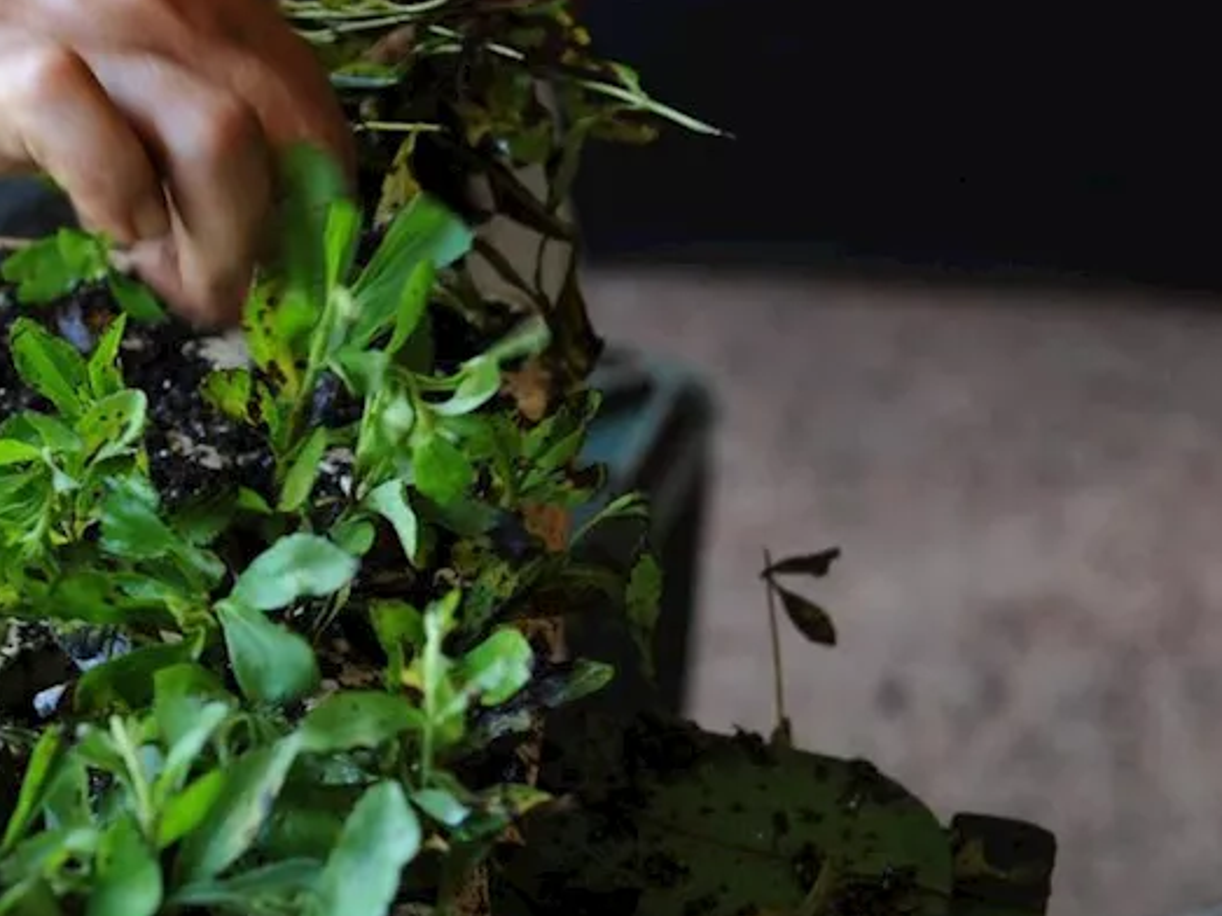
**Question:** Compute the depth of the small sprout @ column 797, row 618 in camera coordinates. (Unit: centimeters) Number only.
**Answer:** 88.1

